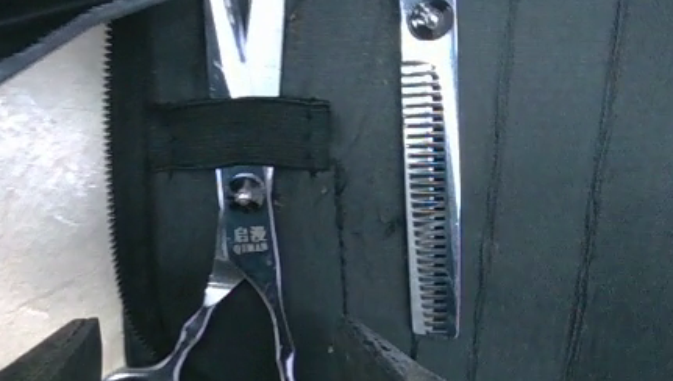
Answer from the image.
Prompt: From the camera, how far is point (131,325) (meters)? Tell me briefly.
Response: Seen from the camera, point (131,325) lies at a depth of 0.161 m.

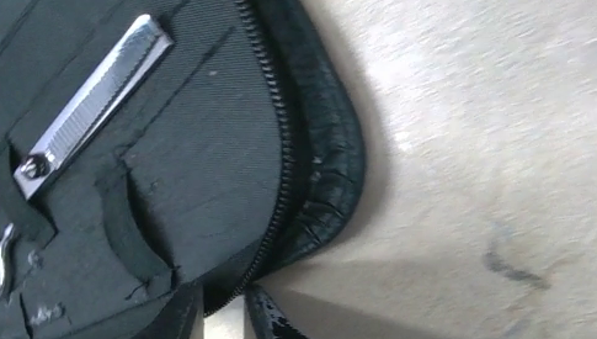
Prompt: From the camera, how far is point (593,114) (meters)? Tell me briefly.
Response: Seen from the camera, point (593,114) lies at a depth of 0.104 m.

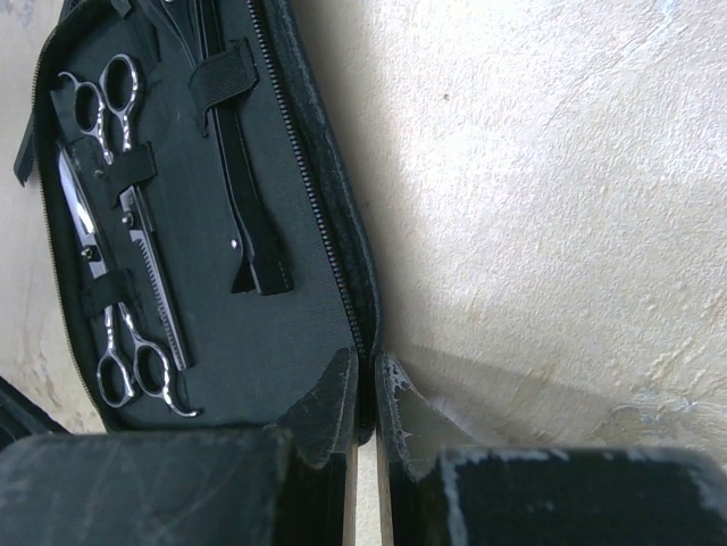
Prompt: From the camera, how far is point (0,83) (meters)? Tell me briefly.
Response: Seen from the camera, point (0,83) lies at a depth of 0.327 m.

